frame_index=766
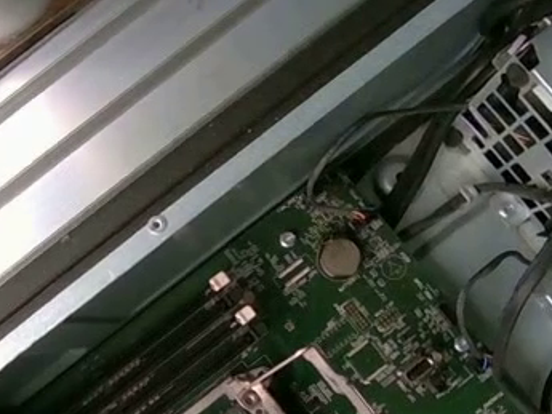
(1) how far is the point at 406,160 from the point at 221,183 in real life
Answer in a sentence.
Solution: That's roughly 190 mm.
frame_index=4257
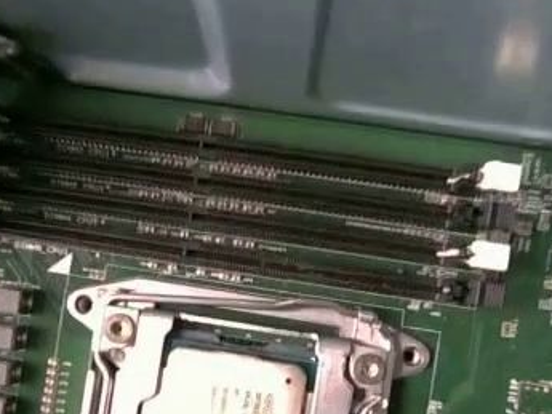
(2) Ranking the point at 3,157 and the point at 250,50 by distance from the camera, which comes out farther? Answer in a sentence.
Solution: My answer is the point at 3,157.
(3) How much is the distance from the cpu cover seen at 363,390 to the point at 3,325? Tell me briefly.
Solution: About 103 mm, straight-line.
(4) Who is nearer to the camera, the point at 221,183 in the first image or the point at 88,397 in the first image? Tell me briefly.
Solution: Should be the point at 221,183 in the first image.
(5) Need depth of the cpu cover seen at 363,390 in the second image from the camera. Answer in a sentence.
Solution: That's 170 mm.
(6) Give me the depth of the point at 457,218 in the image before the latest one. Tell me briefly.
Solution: Around 342 mm.
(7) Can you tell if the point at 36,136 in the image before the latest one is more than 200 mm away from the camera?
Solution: Yes.
